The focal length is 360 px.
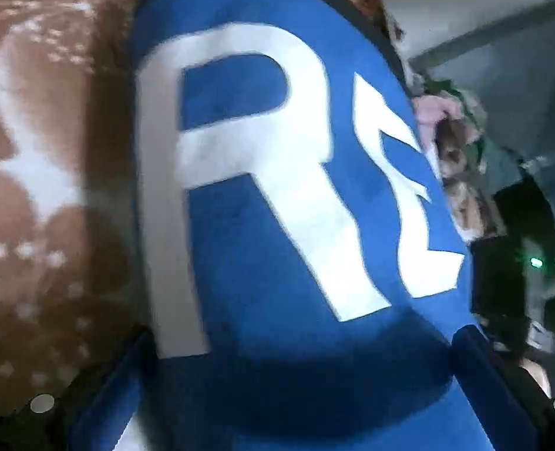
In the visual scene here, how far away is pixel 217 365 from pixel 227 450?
24 millimetres

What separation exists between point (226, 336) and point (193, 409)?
2.3 cm

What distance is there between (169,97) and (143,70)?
24mm

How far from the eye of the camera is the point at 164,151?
102 mm

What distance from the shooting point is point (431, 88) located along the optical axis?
1069mm

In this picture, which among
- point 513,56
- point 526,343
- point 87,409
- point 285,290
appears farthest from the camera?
point 513,56

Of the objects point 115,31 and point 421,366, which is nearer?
point 421,366

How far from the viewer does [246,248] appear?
0.294 ft

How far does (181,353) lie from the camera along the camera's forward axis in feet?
0.289

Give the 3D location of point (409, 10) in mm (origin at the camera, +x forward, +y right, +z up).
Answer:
(891, 384, 651)

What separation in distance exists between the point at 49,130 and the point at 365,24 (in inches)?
6.72

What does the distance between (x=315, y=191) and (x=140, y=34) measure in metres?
0.103

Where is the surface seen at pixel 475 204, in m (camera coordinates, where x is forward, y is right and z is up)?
(0.946, 0.581, 0.063)

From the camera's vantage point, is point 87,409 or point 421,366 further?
point 421,366

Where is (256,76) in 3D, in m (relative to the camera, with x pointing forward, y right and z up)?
(0.107, -0.007, 0.047)

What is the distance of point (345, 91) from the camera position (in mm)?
136

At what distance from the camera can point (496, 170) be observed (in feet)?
3.659

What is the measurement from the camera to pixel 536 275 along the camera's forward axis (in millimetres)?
271

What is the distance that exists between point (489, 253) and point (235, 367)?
0.338 meters

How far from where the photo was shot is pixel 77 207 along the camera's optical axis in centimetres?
11.5

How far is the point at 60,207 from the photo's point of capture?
0.356 feet

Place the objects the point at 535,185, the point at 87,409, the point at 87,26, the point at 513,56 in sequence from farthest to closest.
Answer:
1. the point at 513,56
2. the point at 535,185
3. the point at 87,26
4. the point at 87,409

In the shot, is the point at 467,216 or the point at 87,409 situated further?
the point at 467,216
